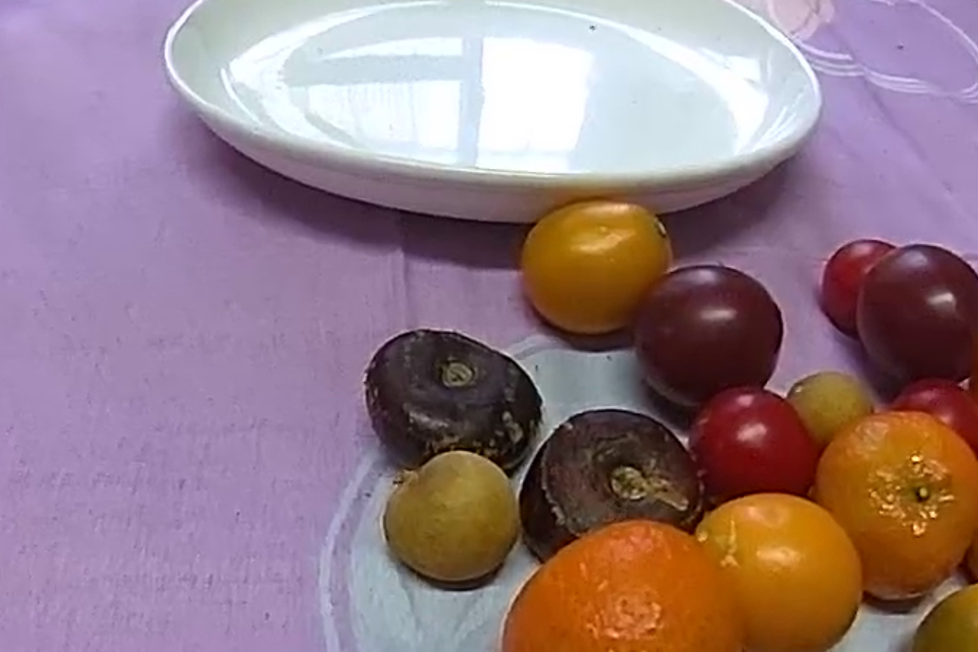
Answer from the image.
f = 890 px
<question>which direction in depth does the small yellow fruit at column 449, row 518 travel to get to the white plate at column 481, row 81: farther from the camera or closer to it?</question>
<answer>farther</answer>
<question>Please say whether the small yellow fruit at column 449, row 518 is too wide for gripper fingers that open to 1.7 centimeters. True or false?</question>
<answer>True</answer>
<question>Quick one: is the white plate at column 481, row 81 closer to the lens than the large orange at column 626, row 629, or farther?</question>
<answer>farther</answer>
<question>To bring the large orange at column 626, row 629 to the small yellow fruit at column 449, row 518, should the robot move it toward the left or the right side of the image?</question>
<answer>left</answer>
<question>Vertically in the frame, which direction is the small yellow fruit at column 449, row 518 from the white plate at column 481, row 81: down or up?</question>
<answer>down</answer>
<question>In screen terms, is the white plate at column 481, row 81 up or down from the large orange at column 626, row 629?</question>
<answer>up</answer>
